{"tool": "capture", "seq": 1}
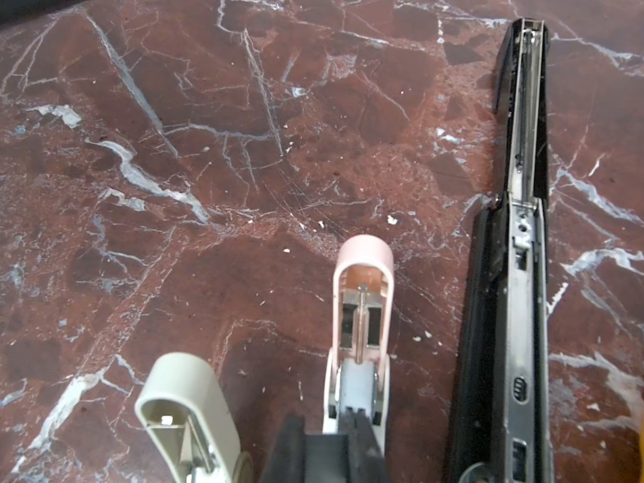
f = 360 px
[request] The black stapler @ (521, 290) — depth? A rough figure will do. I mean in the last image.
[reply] 16 centimeters
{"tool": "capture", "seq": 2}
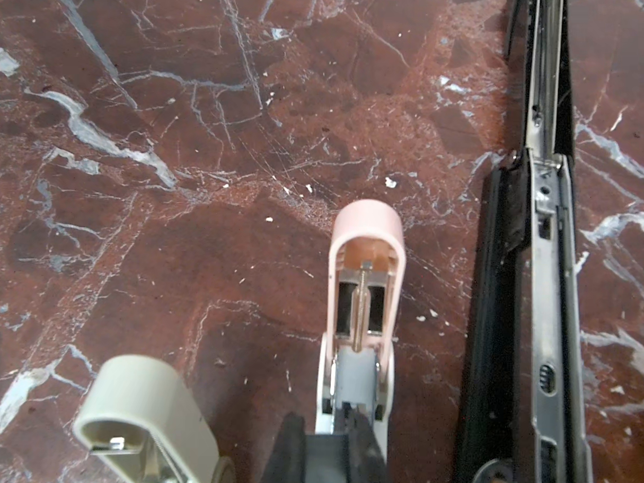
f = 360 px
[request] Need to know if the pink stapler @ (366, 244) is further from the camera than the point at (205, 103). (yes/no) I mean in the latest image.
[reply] no
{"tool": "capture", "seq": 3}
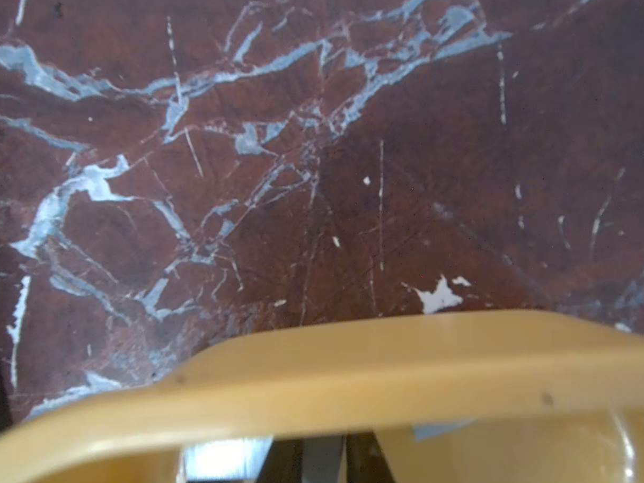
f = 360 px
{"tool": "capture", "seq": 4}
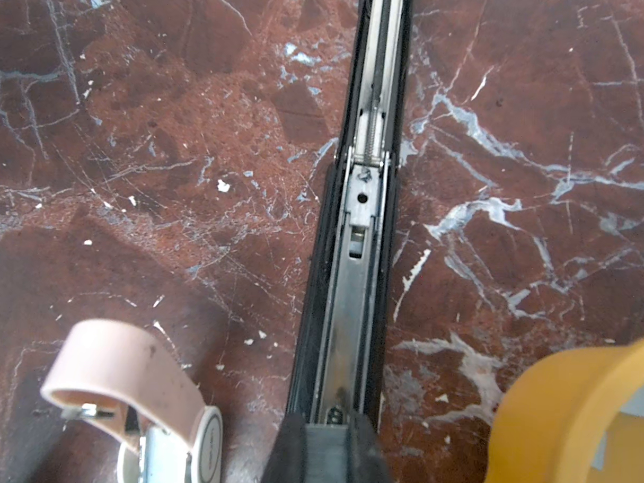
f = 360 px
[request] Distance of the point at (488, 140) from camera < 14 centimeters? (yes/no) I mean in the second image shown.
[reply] no
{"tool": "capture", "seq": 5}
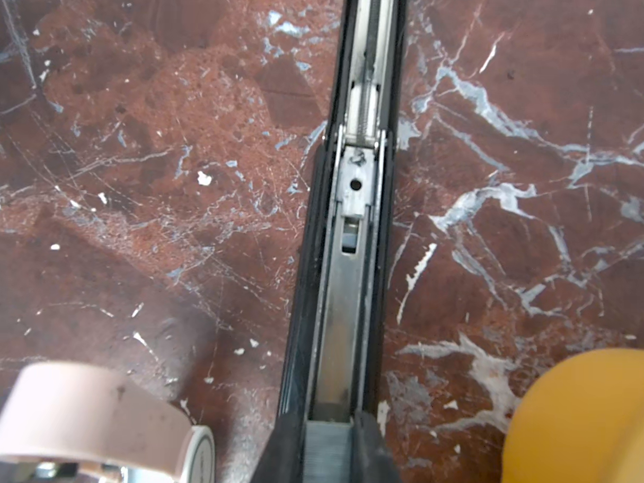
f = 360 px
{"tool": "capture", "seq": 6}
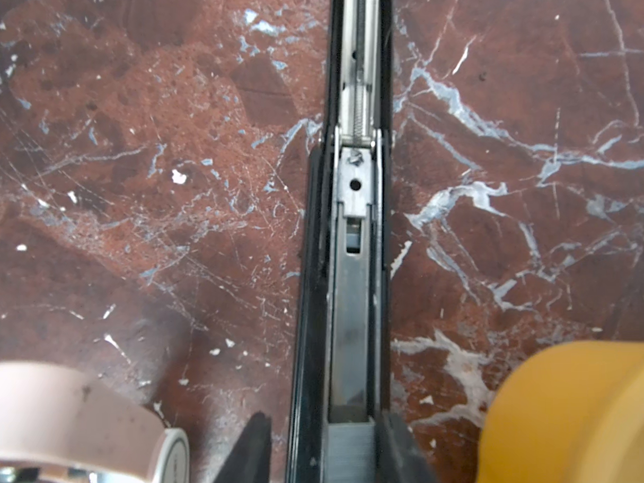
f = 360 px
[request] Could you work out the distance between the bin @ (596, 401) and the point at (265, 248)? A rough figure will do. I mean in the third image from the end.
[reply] 12 centimeters
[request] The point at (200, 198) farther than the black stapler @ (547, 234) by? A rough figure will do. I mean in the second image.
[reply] 4 centimeters
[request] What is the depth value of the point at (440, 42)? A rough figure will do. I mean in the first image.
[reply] 28 centimeters
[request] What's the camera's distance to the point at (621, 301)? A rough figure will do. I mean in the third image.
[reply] 10 centimeters
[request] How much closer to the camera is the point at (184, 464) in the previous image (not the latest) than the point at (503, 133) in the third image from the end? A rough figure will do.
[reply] 5 centimeters
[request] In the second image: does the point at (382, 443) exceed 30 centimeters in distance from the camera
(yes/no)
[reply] no
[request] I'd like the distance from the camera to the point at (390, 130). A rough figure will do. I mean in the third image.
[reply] 10 centimeters
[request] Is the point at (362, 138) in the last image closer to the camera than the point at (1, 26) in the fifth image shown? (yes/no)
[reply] yes
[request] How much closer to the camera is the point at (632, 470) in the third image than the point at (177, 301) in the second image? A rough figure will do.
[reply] 7 centimeters
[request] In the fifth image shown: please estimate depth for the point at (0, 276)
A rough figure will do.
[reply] 14 centimeters
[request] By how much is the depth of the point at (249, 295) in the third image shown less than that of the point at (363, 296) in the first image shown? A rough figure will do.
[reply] 3 centimeters
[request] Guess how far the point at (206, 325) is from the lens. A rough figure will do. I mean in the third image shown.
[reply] 11 centimeters
